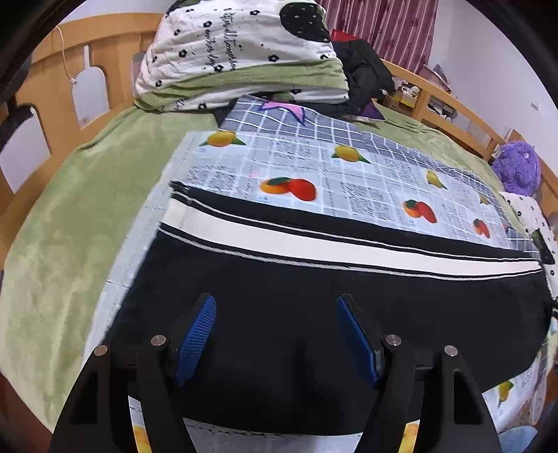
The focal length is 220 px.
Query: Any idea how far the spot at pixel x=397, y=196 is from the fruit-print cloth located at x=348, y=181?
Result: about 9.7 centimetres
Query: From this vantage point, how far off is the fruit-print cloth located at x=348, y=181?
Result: about 33.8 centimetres
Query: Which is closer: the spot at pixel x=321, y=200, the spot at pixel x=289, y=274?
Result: the spot at pixel x=289, y=274
